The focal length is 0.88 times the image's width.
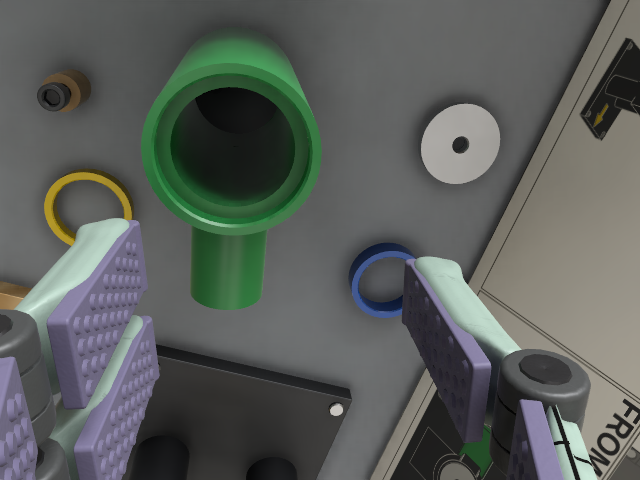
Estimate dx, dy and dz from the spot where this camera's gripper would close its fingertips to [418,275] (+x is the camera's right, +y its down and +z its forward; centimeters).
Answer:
(3.3, -1.2, 0.5)

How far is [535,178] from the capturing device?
0.257 metres

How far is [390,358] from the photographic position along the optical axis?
30.0cm

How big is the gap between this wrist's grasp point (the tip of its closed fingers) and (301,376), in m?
0.175

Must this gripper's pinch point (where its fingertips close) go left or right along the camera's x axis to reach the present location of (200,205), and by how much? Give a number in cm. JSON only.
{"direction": "left", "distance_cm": 2.6}

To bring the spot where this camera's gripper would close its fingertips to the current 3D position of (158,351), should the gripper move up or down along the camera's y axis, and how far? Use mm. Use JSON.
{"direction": "down", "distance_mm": 34}

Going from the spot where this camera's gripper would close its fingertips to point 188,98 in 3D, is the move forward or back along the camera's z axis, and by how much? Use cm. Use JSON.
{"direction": "forward", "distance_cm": 2.1}

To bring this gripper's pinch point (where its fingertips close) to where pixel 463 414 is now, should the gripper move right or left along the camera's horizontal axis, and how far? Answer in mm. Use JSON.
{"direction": "right", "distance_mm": 36}

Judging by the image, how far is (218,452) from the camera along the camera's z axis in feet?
0.980

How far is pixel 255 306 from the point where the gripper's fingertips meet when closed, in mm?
150

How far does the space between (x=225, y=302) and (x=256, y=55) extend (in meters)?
0.078

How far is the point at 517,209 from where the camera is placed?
26.3cm

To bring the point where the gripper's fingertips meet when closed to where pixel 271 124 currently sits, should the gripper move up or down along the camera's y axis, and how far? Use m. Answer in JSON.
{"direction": "up", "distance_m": 0.067}

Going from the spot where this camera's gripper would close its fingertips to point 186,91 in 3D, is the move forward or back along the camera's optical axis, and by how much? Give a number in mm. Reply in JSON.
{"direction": "forward", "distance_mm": 21}

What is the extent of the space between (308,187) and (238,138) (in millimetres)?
81

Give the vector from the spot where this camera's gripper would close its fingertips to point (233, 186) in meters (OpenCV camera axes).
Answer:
(-0.019, -0.038, 0.052)

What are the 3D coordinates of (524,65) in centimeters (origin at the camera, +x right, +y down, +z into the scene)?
(8.9, -7.6, 24.7)

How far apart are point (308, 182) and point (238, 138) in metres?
0.081

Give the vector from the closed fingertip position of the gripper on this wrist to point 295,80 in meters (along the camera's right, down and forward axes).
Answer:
(0.002, -0.070, 0.044)

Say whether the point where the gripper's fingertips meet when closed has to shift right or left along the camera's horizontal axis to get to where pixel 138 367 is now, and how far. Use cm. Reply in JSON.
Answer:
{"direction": "left", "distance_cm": 3.3}
